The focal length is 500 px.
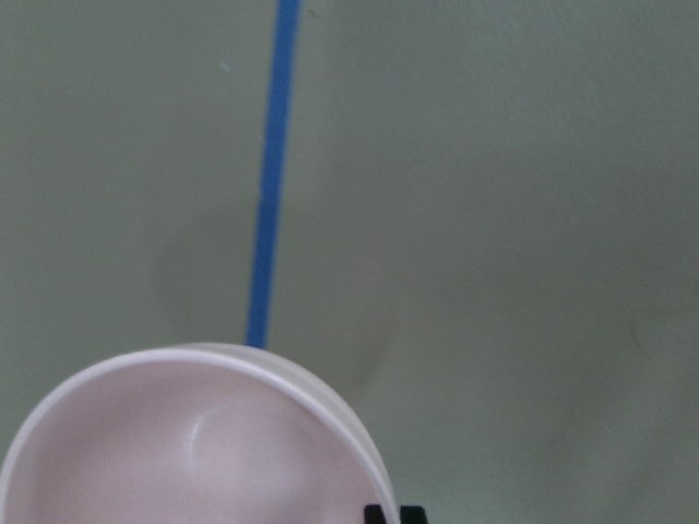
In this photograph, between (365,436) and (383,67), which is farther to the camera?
(383,67)

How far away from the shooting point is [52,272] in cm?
26.1

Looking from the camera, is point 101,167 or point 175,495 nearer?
point 175,495

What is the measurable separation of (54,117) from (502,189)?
220 millimetres

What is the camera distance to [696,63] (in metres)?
0.201

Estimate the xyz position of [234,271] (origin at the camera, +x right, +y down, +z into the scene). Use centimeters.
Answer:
(-5.6, 0.5, 24.5)

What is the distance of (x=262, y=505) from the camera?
0.197m

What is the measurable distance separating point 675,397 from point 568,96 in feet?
0.454

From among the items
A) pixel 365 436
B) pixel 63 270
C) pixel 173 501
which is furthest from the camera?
pixel 63 270

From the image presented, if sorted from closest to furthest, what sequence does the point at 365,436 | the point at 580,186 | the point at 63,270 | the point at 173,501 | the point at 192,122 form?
the point at 365,436 < the point at 173,501 < the point at 580,186 < the point at 192,122 < the point at 63,270

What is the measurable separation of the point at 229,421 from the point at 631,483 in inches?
7.10

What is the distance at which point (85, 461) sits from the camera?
178 millimetres

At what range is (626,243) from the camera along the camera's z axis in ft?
0.703

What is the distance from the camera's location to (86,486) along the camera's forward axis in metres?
0.179

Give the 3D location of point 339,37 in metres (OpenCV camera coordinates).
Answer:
(-0.005, -0.099, 0.223)

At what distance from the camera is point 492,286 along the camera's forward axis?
0.226 meters

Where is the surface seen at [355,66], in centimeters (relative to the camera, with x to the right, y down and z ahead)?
(0.3, -8.6, 22.3)

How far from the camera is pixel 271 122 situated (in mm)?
233

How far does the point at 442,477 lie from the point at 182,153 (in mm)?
199

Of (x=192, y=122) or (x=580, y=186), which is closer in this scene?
(x=580, y=186)

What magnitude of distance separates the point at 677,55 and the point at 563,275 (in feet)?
0.326

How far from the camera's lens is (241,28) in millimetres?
230

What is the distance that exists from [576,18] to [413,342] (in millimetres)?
154
